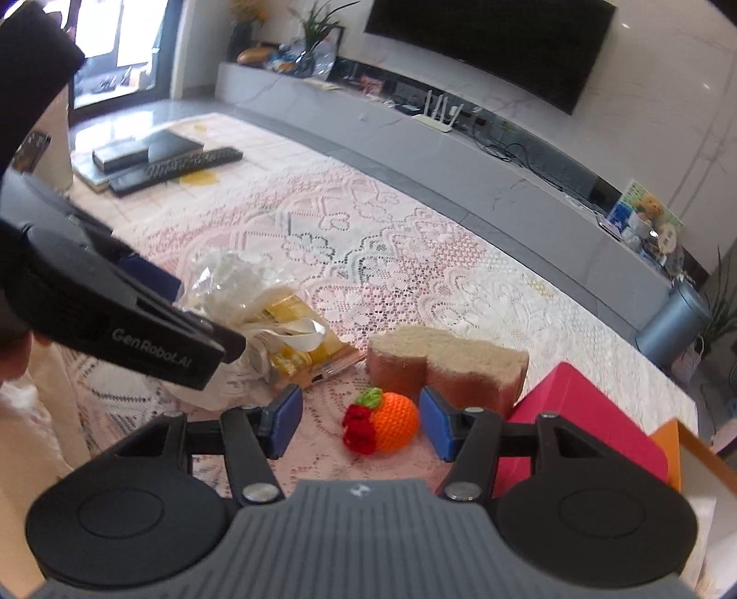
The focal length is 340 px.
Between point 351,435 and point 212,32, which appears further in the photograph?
point 212,32

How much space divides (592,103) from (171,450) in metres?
1.892

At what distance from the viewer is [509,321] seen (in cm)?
38.5

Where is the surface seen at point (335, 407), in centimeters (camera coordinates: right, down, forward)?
(-2.1, 7.0, 25.1)

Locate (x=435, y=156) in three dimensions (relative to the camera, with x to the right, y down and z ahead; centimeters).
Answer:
(34.4, -75.5, 154.6)

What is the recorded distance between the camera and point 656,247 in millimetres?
1233

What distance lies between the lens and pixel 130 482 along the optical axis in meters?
0.051

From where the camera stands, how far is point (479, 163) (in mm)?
1448

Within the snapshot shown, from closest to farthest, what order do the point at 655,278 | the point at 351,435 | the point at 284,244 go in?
the point at 351,435 < the point at 284,244 < the point at 655,278

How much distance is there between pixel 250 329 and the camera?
21.3cm

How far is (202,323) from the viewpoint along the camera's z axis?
5.57 inches

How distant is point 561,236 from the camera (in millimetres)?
1399

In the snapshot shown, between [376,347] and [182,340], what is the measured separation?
157mm

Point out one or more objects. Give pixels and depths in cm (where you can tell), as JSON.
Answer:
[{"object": "tan heart-shaped sponge", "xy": [448, 364], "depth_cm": 22.1}, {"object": "bag", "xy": [230, 290], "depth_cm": 20.2}, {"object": "magenta box", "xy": [593, 424]}, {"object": "yellow packet", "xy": [293, 354], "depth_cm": 23.0}]

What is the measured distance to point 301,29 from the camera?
5.468 feet

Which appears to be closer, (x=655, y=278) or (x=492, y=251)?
(x=492, y=251)

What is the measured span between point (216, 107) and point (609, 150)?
2440mm

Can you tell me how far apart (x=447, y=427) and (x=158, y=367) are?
0.101m
